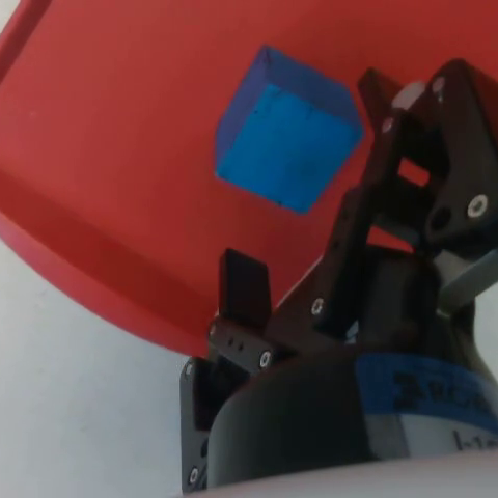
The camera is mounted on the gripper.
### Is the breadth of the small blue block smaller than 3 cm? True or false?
False

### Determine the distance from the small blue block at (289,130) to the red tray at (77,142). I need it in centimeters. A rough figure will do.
I get 12 cm.

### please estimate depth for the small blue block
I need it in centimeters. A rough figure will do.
Somewhere near 27 cm.

